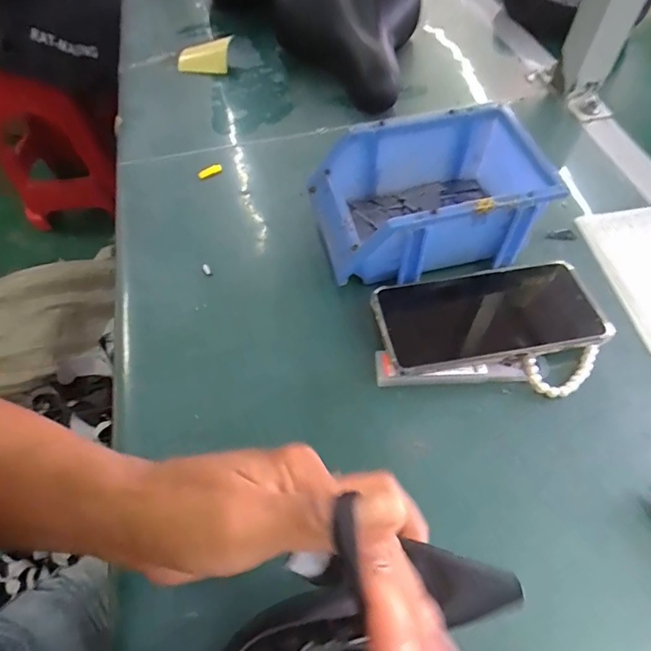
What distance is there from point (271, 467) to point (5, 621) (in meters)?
0.34

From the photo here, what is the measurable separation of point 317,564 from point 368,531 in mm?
27

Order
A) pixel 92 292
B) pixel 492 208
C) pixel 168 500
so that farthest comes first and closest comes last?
pixel 92 292
pixel 492 208
pixel 168 500

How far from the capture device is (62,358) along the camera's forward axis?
2.660ft

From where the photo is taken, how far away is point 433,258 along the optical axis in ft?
1.21

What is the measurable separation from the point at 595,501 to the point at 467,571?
0.517 feet

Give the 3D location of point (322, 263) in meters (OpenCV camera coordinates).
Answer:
(-0.003, -0.057, 0.411)

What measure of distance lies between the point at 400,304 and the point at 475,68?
24.63 inches

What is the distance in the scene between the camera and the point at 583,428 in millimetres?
317

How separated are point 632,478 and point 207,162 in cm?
45.9

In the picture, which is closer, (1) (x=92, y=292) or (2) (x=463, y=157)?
(2) (x=463, y=157)

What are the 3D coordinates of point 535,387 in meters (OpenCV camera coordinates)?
(0.153, 0.045, 0.329)

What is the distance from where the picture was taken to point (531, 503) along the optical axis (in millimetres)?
291

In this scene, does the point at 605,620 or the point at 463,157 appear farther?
the point at 463,157

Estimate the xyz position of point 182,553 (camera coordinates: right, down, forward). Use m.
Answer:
(-0.050, 0.079, 0.158)

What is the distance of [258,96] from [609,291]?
0.45 metres

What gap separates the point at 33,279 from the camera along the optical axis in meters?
0.86

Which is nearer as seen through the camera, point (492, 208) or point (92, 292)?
point (492, 208)

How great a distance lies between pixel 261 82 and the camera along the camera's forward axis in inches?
23.53

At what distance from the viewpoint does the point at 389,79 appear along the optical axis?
53.5 centimetres

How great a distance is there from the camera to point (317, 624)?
206 mm

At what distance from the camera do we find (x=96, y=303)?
0.89 meters

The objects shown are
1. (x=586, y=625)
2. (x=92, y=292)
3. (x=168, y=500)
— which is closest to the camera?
(x=168, y=500)
